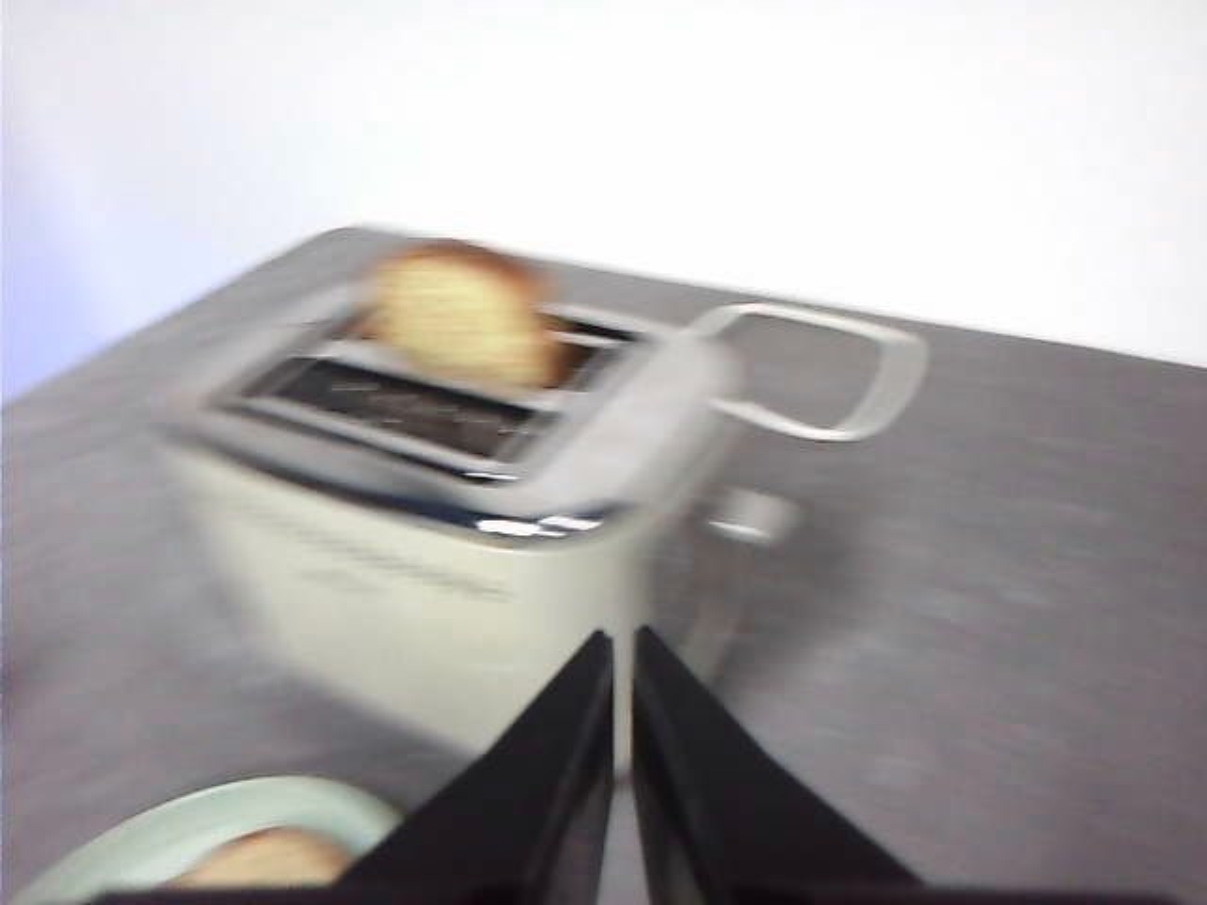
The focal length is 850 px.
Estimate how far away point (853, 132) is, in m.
0.663
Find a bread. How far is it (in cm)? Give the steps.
Position in the image: (455, 306)
Edge pixels: (372, 289), (551, 334)
Span in pixels = √((551 - 372)² + (334 - 289)²) = 185 px
Actual span ≈ 9.0 cm
Distance from the camera = focal length × actual span / span in pixels = 850 × 9.0 / 185 = 41.4 cm
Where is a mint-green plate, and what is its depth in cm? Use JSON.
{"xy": [148, 849], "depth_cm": 39.5}
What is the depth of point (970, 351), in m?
0.681
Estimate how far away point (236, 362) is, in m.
0.413
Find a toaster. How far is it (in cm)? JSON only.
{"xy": [425, 538], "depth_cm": 31.9}
